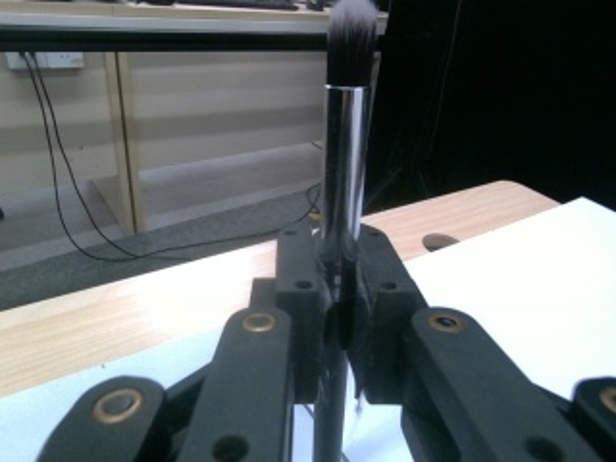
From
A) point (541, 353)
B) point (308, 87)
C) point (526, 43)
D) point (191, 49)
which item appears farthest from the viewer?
point (308, 87)

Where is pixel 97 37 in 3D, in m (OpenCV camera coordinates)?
(-0.399, -0.366, 0.768)

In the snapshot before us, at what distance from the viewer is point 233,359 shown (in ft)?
0.204

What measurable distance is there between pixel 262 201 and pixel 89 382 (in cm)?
164.9

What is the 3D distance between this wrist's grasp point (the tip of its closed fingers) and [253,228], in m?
1.586

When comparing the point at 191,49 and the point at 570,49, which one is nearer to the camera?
the point at 191,49

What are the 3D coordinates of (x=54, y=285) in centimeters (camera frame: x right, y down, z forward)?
(-79.6, 17.2, 127.0)

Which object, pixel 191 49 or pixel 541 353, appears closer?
pixel 541 353

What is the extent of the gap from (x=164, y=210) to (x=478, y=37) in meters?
1.288

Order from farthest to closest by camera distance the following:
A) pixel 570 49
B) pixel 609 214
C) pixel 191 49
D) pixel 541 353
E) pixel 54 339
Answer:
pixel 570 49 → pixel 191 49 → pixel 609 214 → pixel 541 353 → pixel 54 339

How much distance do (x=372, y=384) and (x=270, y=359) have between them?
0.029 metres

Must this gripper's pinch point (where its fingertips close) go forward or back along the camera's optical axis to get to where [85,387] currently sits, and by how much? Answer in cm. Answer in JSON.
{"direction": "forward", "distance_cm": 12.5}

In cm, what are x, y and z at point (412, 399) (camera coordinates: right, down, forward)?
(1.8, 3.0, 7.4)

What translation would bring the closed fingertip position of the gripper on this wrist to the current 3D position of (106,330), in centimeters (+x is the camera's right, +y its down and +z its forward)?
(-15.5, 6.7, 19.2)

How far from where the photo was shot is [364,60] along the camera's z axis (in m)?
0.079

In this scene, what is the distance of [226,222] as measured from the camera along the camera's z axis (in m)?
1.688

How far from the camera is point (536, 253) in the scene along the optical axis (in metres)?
0.439

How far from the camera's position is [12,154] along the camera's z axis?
3.650 feet

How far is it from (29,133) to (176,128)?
440mm

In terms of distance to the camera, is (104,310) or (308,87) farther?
(308,87)

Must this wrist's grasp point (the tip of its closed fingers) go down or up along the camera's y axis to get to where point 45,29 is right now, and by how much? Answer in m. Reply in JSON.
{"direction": "up", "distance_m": 0.367}

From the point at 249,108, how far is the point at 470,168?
0.821 metres

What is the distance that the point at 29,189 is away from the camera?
3.904ft

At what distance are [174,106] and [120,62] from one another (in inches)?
8.70

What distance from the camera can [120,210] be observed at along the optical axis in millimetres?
1484

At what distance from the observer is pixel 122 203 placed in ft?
4.718

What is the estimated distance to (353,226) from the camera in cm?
9.1
